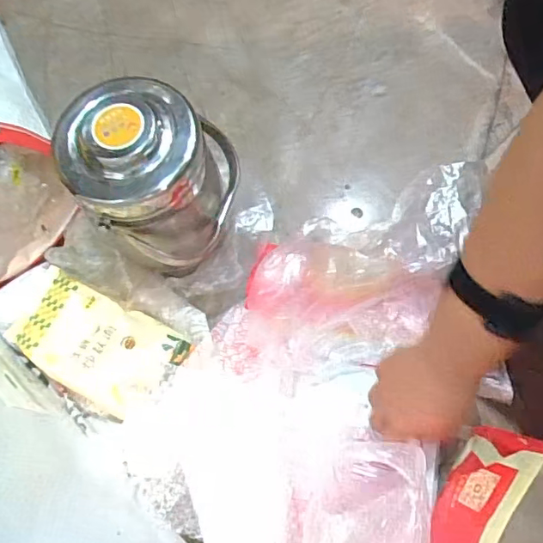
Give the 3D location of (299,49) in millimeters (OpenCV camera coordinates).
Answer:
(41, -329, 811)

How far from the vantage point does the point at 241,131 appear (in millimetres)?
757

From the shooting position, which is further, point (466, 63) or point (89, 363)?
point (466, 63)

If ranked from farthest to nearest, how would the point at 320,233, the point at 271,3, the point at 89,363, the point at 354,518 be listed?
the point at 271,3 → the point at 320,233 → the point at 89,363 → the point at 354,518

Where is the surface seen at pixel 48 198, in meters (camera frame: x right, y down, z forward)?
(-0.279, -0.091, 0.686)

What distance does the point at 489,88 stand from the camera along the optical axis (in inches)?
30.15

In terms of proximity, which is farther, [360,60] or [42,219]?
[360,60]

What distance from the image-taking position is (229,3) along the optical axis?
2.709 feet

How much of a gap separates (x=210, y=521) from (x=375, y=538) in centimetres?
22.7

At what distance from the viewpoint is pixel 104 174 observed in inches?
19.96

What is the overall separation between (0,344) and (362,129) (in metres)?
0.534

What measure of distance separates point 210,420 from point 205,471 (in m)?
0.053

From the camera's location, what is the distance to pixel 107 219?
53.0 cm

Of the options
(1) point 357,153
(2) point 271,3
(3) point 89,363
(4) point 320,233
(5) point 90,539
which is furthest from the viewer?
(2) point 271,3

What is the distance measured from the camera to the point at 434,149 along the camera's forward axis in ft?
2.429

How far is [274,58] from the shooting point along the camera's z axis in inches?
31.67

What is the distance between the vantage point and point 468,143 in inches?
28.91

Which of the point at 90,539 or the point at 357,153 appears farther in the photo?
the point at 357,153

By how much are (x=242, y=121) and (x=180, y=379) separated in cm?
37.0

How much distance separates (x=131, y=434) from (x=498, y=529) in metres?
0.371

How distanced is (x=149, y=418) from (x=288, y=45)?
0.563 m

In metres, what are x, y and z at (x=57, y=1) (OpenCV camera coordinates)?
(-0.328, -0.414, 0.839)

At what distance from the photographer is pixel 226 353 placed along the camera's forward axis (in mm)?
612
